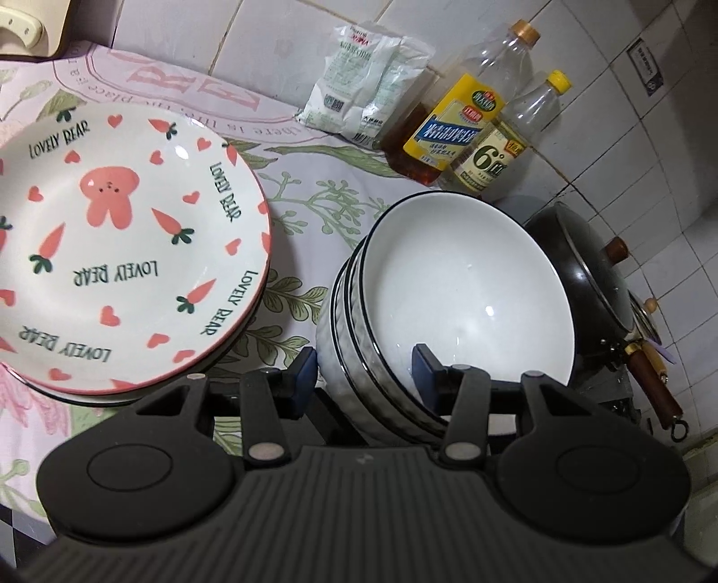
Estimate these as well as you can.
- Give me the range from the camera to point (x=576, y=167). (in centimetres)
- approximately 49.1 centimetres
- How far does point (x=269, y=357) sit from point (x=405, y=66) in centimetres?
- approximately 33.6 centimetres
- Say whether point (x=91, y=182) sits closer to the lens than point (x=391, y=116) does. (Y/N)
- Y
- Give me the range from the camera to point (x=405, y=66). (in centimetres)
- approximately 32.8 centimetres
- Is point (x=269, y=357) less than 30 centimetres out from the lens? (Y/N)
- Y
